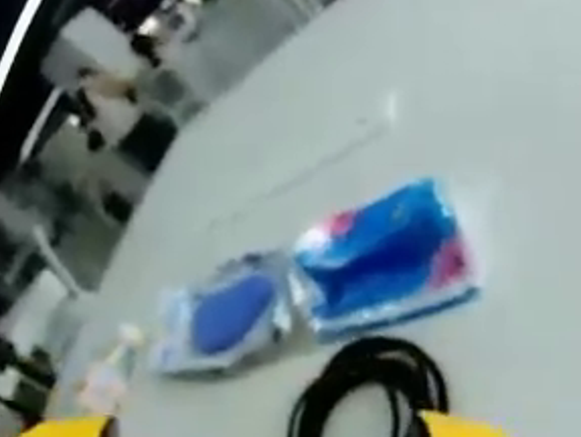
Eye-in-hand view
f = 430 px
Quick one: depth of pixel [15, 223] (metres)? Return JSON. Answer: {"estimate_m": 4.33}
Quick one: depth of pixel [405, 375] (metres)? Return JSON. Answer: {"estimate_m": 0.22}
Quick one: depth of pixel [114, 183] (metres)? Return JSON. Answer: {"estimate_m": 4.48}
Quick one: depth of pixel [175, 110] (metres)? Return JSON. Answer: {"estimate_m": 3.18}
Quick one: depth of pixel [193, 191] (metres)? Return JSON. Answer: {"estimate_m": 0.76}
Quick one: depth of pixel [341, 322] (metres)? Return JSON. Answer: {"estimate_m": 0.29}
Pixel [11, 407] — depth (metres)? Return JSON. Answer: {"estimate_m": 1.33}
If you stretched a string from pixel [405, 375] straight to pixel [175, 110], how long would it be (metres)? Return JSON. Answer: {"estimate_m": 3.24}
